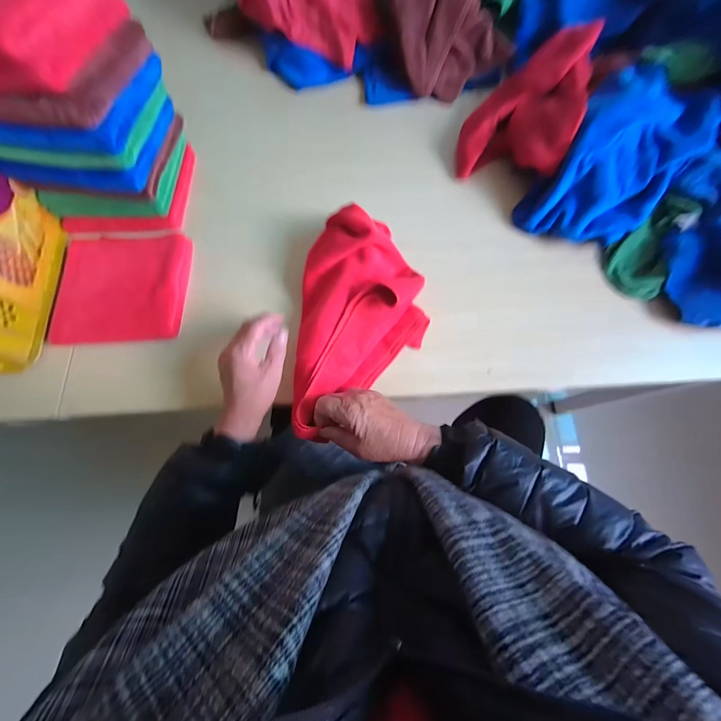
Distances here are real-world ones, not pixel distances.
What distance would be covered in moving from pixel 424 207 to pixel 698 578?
0.567 m

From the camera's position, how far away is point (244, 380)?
33.6 centimetres

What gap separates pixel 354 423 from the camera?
31.9cm

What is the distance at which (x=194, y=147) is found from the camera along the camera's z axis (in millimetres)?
550

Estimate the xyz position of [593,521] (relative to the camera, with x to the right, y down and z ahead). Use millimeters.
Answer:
(201, 139, 265)

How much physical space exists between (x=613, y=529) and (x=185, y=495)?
1.327ft

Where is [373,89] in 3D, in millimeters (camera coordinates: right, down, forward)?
(26, -528, 600)

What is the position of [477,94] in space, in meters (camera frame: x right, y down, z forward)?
(0.225, -0.514, 0.593)

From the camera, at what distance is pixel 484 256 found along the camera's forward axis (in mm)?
550

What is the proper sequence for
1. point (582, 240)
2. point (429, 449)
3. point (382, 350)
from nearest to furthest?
point (429, 449), point (382, 350), point (582, 240)

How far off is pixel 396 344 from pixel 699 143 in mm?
534

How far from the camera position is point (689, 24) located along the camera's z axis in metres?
0.481

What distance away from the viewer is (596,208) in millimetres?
459

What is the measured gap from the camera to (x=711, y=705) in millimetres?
116

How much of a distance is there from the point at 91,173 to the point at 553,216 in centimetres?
65.5

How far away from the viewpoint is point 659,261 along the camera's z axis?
461 millimetres

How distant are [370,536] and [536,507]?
0.160 meters

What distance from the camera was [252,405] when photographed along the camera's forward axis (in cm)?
34.2

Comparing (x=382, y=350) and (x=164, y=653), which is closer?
(x=164, y=653)

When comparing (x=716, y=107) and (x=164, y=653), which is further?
(x=716, y=107)

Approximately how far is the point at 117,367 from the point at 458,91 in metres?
0.785

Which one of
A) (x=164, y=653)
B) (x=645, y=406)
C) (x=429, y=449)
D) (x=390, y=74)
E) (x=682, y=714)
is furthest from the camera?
(x=645, y=406)

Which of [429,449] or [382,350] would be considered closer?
[429,449]
